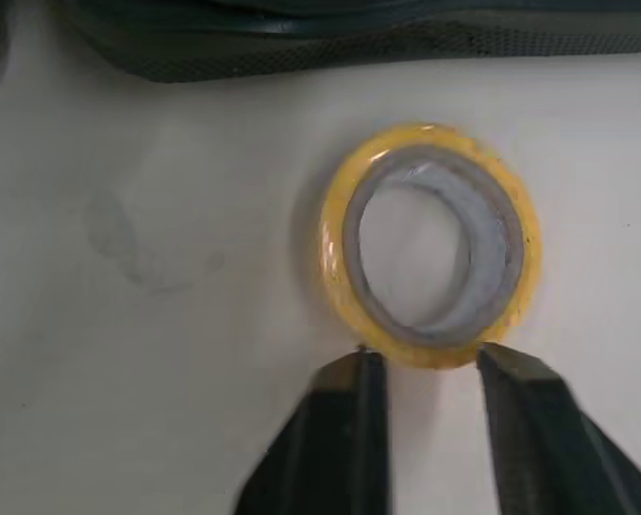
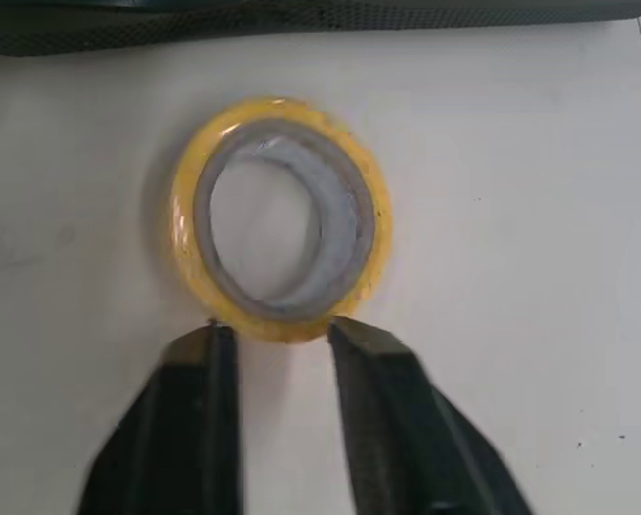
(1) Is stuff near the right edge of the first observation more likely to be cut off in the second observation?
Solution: no
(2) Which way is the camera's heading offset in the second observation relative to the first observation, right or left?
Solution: right
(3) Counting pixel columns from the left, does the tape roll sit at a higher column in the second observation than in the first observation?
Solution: no
